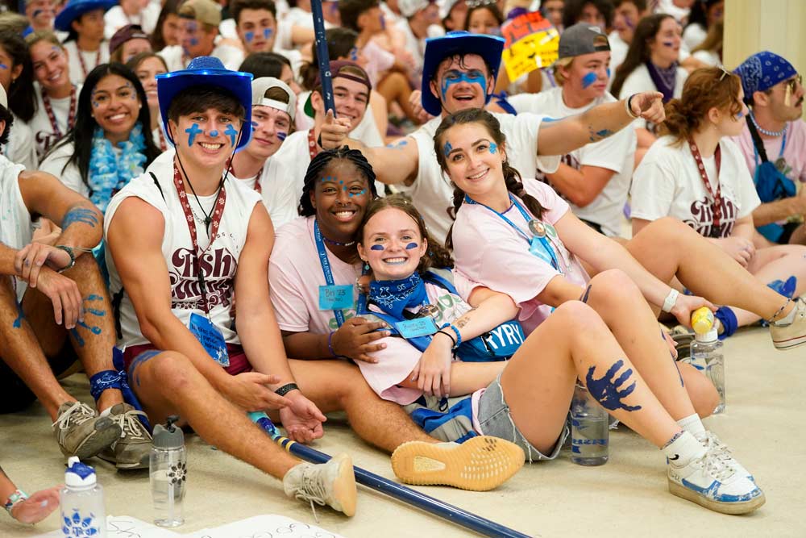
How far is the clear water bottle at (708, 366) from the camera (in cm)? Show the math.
Endpoints: (708, 331), (716, 413)
True size ≈ 28.9 cm
Apparent size = √((716 - 708)² + (413 - 331)²) = 82 px
Focal length ≈ 1020 px
Distance from the camera = focal length · true size / apparent size = 1020 · 28.9 / 82 = 359.5 cm
